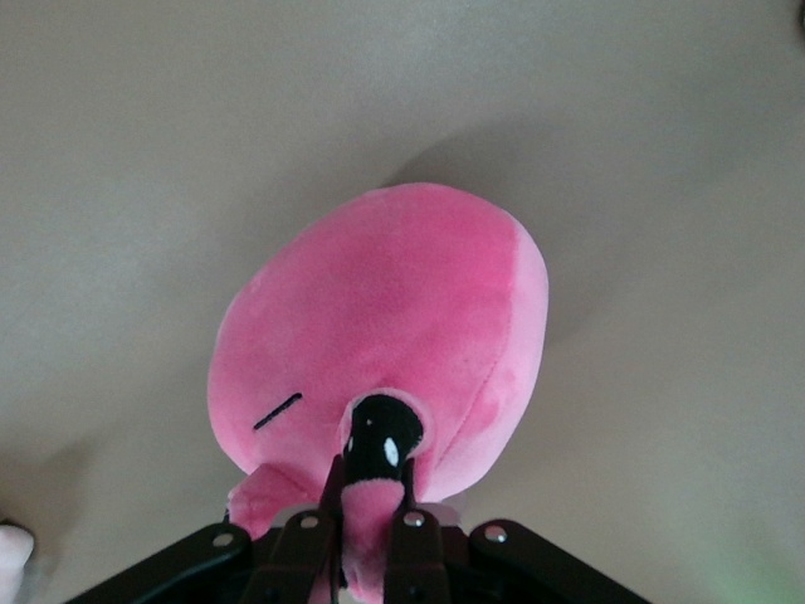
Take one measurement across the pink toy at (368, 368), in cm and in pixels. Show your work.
Physical size ≈ 12.9 cm
Endpoints: (240, 293), (503, 447)
Size in pixels = √((503 - 240)² + (447 - 293)²) = 305 px
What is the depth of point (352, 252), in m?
0.193
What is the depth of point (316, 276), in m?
0.194
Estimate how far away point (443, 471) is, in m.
0.179
